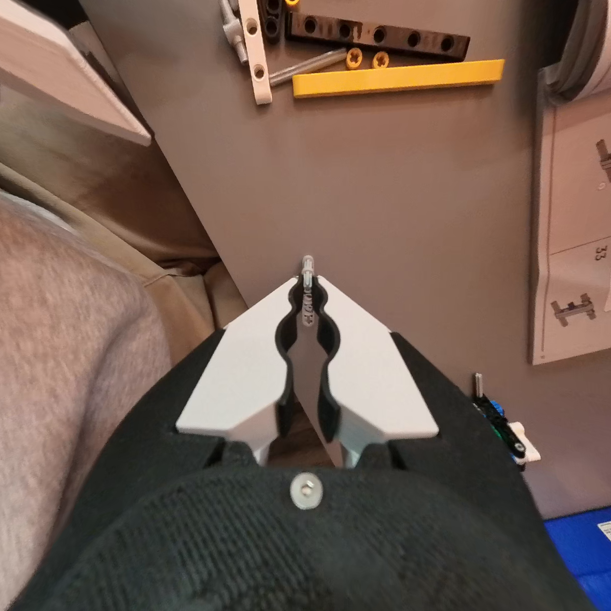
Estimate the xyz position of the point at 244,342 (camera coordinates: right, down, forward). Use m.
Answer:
(-0.020, 0.012, 0.090)

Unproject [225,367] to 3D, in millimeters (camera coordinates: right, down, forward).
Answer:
(-24, 18, 81)

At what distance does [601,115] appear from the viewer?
0.141 m

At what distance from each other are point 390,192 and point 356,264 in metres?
0.048

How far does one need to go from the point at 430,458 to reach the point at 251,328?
64 millimetres

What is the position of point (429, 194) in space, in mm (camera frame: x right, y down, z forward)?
(74, -67, 162)

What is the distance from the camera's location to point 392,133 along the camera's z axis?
148 millimetres

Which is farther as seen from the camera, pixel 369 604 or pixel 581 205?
pixel 581 205

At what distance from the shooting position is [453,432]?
0.209ft

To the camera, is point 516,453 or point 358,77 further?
point 516,453

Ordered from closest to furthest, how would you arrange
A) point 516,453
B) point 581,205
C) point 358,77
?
point 358,77 < point 581,205 < point 516,453

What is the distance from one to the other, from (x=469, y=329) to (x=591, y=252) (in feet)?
0.283

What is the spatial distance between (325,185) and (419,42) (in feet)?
0.246

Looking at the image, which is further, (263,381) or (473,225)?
(473,225)

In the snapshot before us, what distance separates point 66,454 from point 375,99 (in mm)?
253

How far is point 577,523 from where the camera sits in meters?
0.313

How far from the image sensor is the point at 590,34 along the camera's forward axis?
110 millimetres

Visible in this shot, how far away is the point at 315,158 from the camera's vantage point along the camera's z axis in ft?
0.504

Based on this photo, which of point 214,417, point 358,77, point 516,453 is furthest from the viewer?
point 516,453

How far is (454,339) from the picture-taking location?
0.210m

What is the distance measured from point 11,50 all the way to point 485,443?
5.74 inches

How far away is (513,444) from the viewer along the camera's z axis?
19.2 centimetres

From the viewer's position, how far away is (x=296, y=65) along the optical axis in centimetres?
13.1
